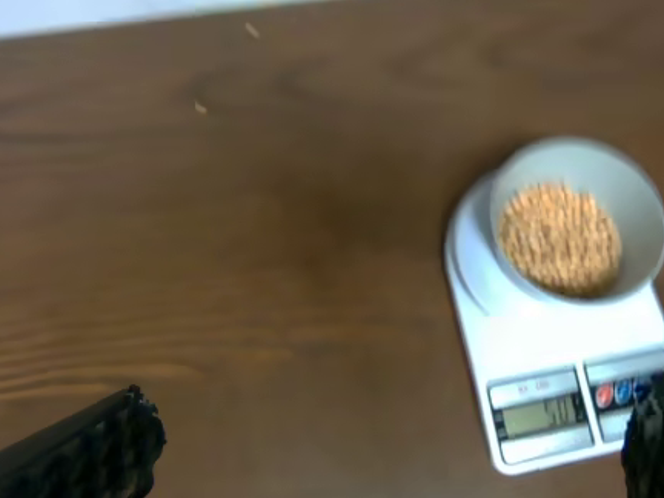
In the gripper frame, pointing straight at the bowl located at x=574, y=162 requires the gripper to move down.
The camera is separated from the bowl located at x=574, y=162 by 36 cm.
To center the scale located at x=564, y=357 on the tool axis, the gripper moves 12 cm right and 16 cm down.
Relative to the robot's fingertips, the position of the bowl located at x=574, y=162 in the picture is higher.
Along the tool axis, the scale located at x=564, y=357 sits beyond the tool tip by 22 cm.
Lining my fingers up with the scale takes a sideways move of 12 cm right.
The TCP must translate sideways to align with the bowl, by 13 cm right.
